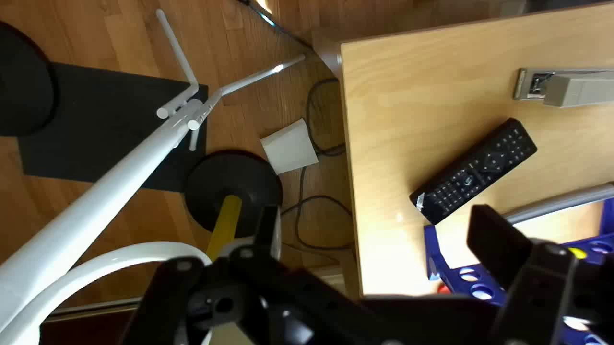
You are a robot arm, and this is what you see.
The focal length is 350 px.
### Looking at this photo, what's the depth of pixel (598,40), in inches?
16.4

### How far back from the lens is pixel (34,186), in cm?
130.8

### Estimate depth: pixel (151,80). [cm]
117.6

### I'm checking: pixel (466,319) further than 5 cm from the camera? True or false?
True.

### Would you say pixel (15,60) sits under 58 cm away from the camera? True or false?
False.

